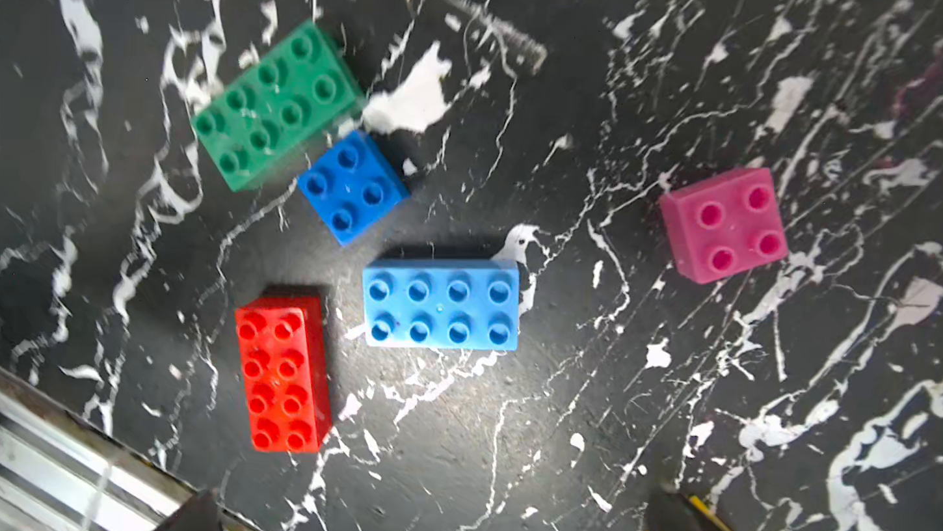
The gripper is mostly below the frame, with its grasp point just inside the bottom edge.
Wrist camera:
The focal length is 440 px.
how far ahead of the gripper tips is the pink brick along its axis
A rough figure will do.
around 0.08 metres
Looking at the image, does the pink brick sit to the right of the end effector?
yes
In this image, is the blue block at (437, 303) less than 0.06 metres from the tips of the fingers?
no
